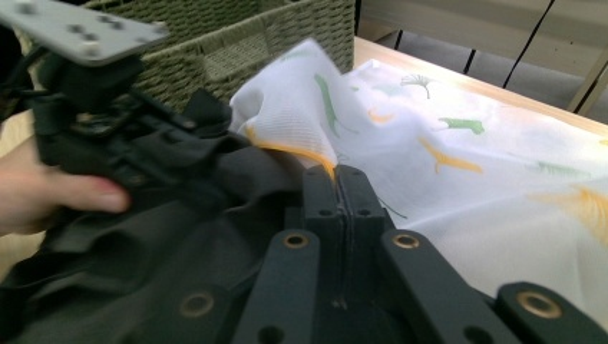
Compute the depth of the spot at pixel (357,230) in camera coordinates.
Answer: 7.9 cm.
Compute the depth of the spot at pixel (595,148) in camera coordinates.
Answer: 33.1 cm.
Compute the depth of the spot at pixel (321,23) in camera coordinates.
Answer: 40.3 cm.
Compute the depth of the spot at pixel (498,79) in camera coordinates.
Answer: 148.0 cm.
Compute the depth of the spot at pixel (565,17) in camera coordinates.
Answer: 107.5 cm.
